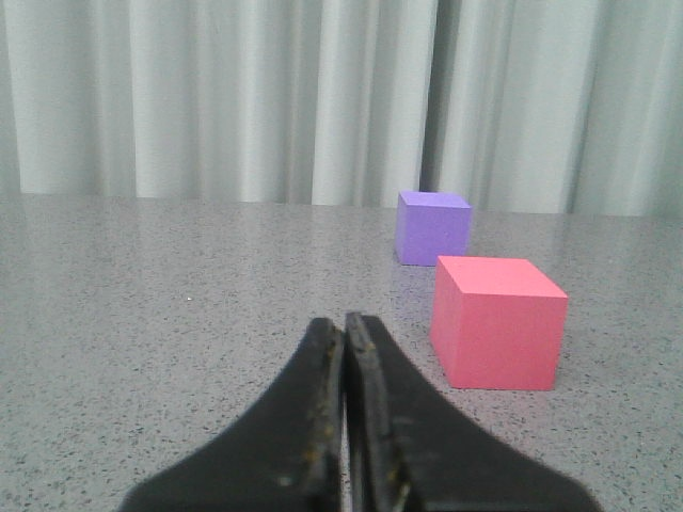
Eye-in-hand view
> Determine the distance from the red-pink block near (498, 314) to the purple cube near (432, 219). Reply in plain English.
roughly 206 millimeters
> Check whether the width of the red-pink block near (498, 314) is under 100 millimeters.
Yes.
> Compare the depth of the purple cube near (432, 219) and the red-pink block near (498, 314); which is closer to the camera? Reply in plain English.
Going with the red-pink block.
